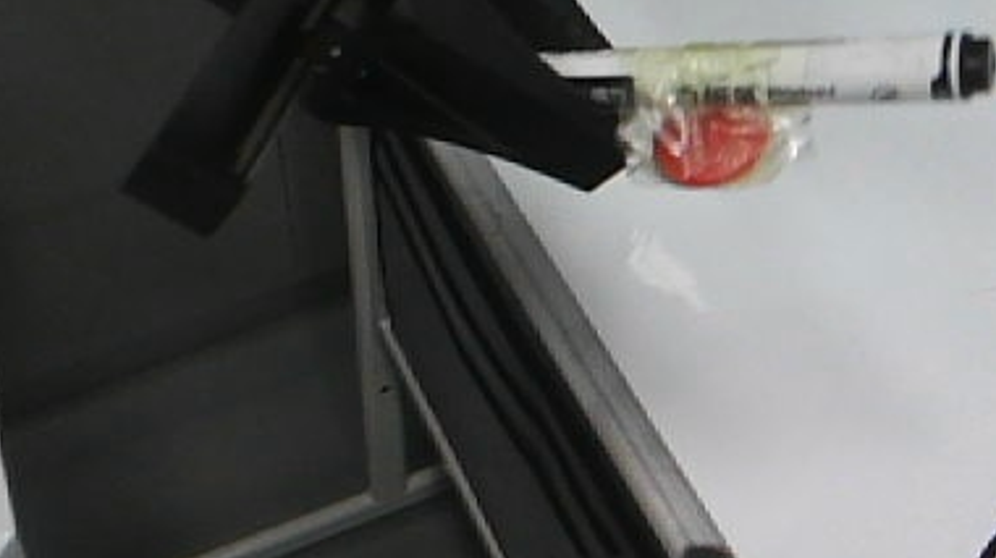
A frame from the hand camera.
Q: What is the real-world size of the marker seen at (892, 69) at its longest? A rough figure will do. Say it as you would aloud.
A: Nine centimetres.
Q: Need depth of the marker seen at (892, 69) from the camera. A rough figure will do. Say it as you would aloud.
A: Twenty-six centimetres.
